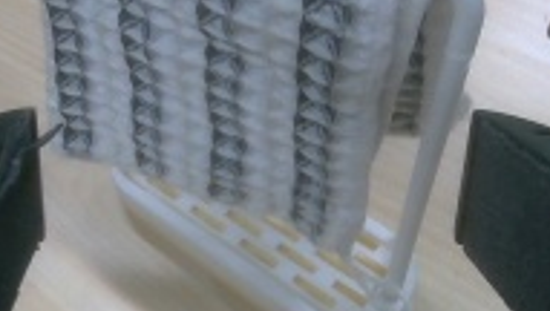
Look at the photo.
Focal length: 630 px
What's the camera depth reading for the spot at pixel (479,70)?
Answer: 39 cm
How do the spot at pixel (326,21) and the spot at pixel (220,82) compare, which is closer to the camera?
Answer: The spot at pixel (326,21)
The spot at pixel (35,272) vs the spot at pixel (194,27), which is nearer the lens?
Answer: The spot at pixel (194,27)
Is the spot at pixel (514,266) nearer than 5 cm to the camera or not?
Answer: Nope
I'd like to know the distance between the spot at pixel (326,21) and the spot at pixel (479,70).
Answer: 25 cm
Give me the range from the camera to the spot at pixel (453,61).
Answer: 17 cm
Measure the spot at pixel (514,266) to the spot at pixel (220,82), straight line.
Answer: 14 cm
